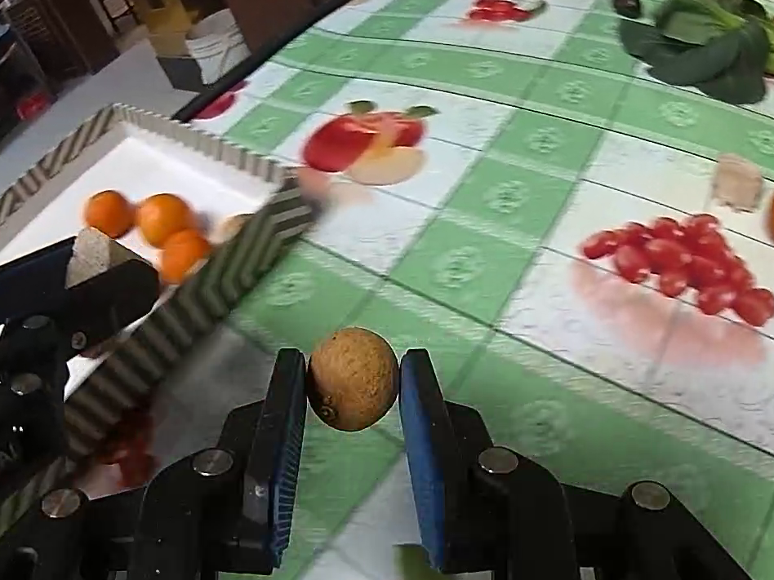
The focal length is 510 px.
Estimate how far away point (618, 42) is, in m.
0.309
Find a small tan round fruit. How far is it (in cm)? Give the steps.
Pixel: (354, 364)
Edge pixels: (352, 327), (352, 431)
Span in pixels = 431 - 327 = 104 px
Real span ≈ 2.5 cm
Distance = focal length × real span / span in pixels = 510 × 2.5 / 104 = 12.3 cm
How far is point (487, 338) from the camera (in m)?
0.197
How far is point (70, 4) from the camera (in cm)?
305.3
